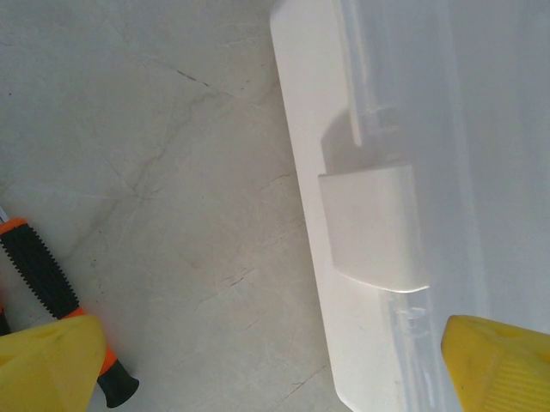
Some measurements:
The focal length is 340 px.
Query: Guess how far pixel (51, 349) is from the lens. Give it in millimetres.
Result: Approx. 73 millimetres.
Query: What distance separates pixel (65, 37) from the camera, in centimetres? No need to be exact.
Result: Approx. 15 centimetres.
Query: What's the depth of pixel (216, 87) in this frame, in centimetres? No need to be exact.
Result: Approx. 18 centimetres.
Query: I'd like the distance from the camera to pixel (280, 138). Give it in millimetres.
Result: Approx. 200 millimetres.
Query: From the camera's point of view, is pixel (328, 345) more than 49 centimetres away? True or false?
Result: False.
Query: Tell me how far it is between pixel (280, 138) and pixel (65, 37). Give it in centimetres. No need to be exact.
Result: Approx. 12 centimetres.
